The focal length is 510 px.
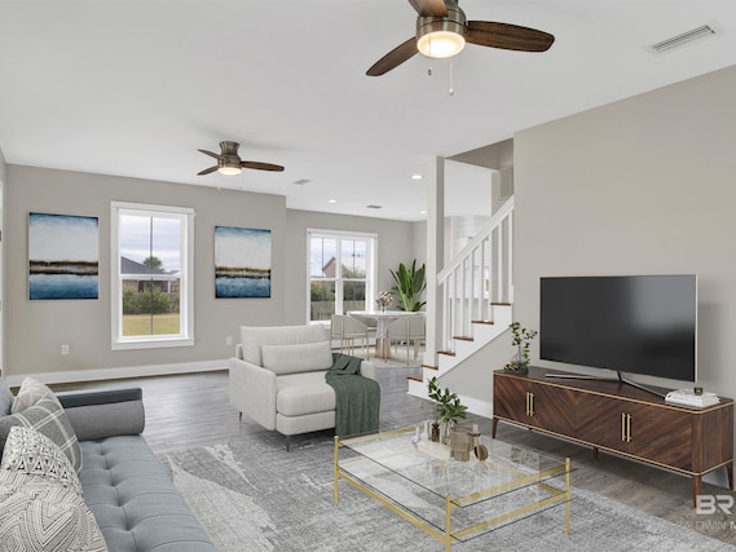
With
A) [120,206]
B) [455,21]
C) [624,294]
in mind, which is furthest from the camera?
[120,206]

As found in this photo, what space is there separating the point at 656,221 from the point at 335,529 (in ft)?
9.75

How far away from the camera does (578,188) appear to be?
163 inches

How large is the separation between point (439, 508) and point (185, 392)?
4.20 metres

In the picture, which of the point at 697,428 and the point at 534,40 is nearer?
the point at 534,40

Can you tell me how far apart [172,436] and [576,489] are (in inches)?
120

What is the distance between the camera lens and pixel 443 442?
9.53ft

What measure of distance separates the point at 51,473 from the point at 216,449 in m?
2.30

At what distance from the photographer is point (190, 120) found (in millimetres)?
4350

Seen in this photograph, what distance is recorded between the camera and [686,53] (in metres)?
3.04

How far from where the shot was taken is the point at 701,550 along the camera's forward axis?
2.45 meters

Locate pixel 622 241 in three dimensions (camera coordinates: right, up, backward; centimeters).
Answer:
(192, 26, -384)

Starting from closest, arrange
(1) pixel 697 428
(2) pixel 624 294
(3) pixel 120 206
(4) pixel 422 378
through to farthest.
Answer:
(1) pixel 697 428
(2) pixel 624 294
(4) pixel 422 378
(3) pixel 120 206

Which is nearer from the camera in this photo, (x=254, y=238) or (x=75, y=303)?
(x=75, y=303)

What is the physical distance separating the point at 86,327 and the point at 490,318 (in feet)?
16.2

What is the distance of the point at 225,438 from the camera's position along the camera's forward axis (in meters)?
4.08

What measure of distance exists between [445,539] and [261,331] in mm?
2758

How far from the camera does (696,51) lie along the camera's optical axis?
301cm

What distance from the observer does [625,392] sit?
336cm

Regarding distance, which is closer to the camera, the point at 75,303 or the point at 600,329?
the point at 600,329

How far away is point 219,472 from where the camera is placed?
337 cm

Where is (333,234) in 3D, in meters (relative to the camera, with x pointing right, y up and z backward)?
(-0.68, 0.80, -9.90)

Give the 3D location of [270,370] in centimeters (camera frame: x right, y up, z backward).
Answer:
(-82, -80, -434)
